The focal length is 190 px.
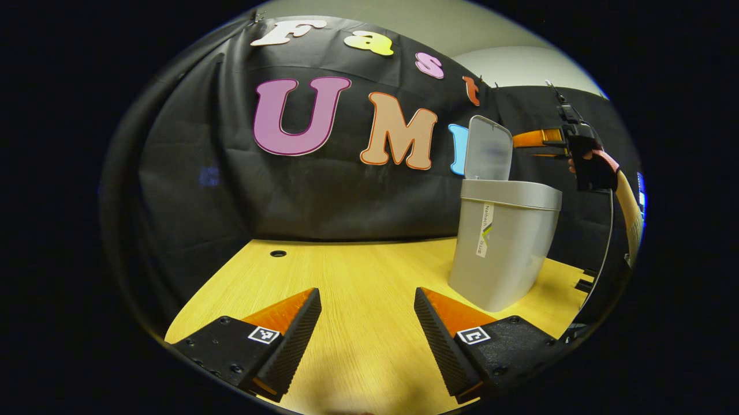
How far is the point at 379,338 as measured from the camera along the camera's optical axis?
0.718 ft

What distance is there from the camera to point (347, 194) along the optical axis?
1.900 feet

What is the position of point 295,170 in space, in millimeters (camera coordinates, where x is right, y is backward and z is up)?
(-206, -505, 155)

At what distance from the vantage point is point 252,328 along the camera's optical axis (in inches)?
2.51

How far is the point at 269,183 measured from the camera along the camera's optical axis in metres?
0.497

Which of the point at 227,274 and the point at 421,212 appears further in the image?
the point at 421,212

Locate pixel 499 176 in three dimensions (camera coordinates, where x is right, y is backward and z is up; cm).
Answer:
(34.8, -37.5, 11.6)

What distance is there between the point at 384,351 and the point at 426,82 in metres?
0.928

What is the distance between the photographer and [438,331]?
8.0 cm

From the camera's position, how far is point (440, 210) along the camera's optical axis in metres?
0.691

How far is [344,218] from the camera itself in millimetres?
605

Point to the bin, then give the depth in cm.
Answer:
(503, 242), 25.0 cm

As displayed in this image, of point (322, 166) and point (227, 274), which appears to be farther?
point (322, 166)

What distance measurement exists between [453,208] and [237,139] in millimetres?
822

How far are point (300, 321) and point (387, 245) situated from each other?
59.0cm

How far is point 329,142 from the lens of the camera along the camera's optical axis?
0.501m

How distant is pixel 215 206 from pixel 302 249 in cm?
33.9
